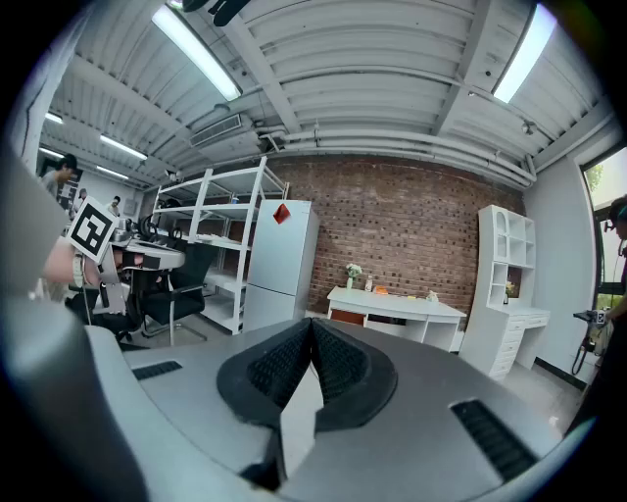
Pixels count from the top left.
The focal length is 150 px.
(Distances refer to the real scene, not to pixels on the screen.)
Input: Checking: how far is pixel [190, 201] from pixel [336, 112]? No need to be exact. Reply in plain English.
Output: The direct distance between pixel [190, 201] and pixel [336, 112] works out to 3.3 m.
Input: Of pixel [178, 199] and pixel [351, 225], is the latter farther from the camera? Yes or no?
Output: no
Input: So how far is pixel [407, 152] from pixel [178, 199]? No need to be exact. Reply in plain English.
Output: From pixel [407, 152] to pixel [178, 199] it is 4.5 m.
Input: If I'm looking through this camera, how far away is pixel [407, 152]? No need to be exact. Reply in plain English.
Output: Seen from the camera, pixel [407, 152] lies at a depth of 1.5 m.
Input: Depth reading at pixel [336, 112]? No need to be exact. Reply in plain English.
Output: Pixel [336, 112] has a depth from the camera of 1.5 m.
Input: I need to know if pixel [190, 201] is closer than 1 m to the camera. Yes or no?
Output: no
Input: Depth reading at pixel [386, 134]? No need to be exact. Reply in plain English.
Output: The distance from the camera to pixel [386, 134] is 1.3 m.
